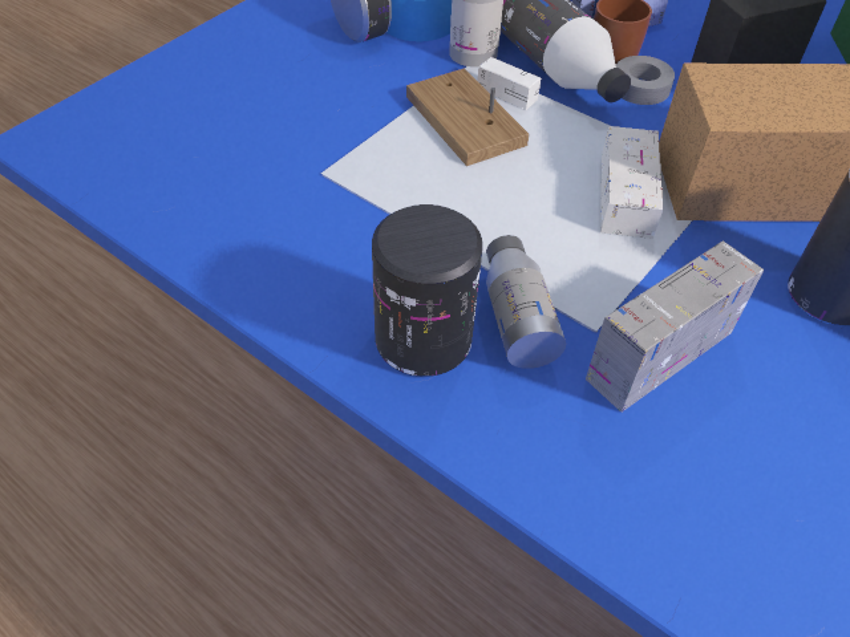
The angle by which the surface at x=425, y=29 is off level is 90°.
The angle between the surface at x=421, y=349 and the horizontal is 90°.
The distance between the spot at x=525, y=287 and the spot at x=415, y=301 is 4.1 inches.
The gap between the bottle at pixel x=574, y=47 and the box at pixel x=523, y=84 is 0.6 inches.
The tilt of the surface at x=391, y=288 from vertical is 0°.
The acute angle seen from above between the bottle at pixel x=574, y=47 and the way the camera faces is 30°.
